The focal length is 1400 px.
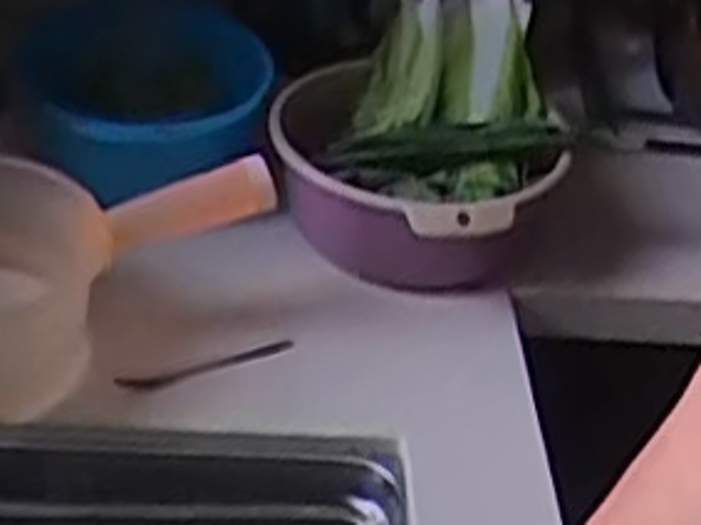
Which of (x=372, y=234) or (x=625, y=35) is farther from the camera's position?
(x=625, y=35)

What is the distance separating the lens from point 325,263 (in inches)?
38.36

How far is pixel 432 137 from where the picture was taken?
1.026m

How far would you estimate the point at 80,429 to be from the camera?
87.1 cm

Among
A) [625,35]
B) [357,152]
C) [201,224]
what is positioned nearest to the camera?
[201,224]

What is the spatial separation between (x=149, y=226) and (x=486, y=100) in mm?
290

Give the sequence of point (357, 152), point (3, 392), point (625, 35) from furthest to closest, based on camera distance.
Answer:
point (625, 35), point (357, 152), point (3, 392)

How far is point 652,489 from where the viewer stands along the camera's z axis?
39.6cm

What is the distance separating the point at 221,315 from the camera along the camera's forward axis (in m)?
0.931

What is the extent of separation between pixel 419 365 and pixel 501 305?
0.075 metres

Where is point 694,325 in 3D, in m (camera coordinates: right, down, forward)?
(0.263, 0.048, 1.079)

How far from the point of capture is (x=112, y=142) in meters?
1.001

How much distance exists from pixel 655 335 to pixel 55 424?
1.510ft

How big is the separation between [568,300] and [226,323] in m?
0.260

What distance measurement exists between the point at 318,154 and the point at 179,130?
0.330 feet

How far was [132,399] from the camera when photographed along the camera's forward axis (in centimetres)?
87.8

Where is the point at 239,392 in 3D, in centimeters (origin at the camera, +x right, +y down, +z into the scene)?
(-7.3, 8.5, 90.7)

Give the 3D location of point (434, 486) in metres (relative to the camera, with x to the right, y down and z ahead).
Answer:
(0.060, 0.161, 1.009)

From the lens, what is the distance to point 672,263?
1105mm

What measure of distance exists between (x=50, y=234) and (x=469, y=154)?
0.302m

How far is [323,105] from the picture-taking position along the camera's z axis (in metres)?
1.038

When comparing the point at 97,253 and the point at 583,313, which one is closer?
the point at 97,253

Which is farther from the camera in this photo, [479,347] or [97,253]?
[479,347]
